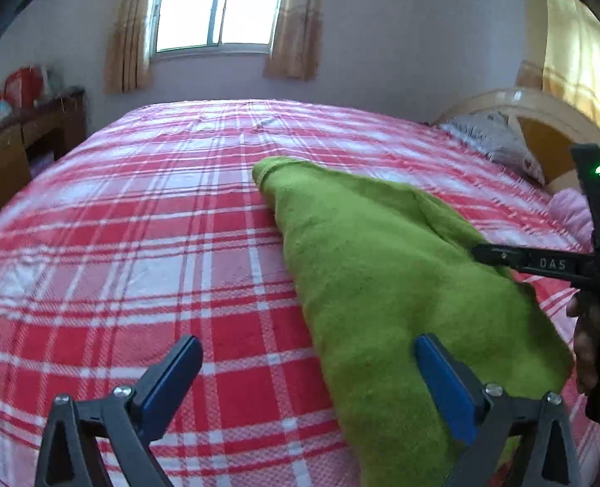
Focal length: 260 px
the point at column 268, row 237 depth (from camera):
23.1 centimeters
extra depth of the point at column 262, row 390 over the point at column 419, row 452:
5.2 centimeters
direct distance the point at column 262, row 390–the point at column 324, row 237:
10.2 centimeters
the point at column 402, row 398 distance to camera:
9.0 centimeters
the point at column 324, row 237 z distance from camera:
16.6 centimeters
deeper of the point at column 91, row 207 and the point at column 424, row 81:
the point at column 424, row 81
